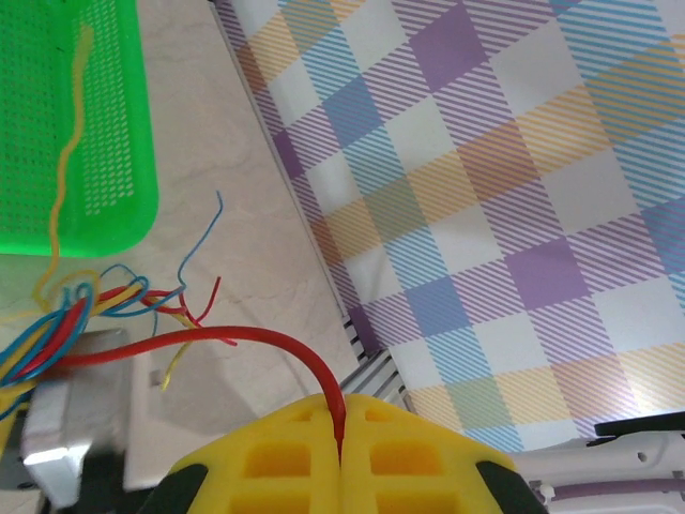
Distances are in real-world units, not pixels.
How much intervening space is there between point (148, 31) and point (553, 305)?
0.683m

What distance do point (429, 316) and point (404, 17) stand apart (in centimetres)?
46.3

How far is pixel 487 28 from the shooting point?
0.559m

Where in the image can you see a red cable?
[268,341]

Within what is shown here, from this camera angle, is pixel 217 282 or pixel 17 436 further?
pixel 217 282

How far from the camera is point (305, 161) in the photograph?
29.89 inches

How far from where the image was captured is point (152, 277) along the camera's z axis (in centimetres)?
45.7

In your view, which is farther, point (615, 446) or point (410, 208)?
point (410, 208)

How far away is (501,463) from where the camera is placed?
0.207 feet

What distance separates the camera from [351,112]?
0.690m

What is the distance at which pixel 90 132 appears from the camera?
1.378 feet

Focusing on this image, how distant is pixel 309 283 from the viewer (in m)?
0.655

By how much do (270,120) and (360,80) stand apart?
19.6 centimetres

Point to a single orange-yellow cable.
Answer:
[66,150]

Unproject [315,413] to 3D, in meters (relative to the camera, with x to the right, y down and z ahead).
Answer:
(-0.004, 0.030, 0.081)

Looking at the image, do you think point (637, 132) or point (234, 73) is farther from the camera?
point (234, 73)

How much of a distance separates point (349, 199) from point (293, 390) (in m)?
0.335

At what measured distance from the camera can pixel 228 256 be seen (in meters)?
0.549

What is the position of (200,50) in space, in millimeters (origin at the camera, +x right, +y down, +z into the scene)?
(-207, -317, 637)

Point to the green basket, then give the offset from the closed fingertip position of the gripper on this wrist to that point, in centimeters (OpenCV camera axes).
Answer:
(118, 203), offset (-20.0, -8.5, 28.9)
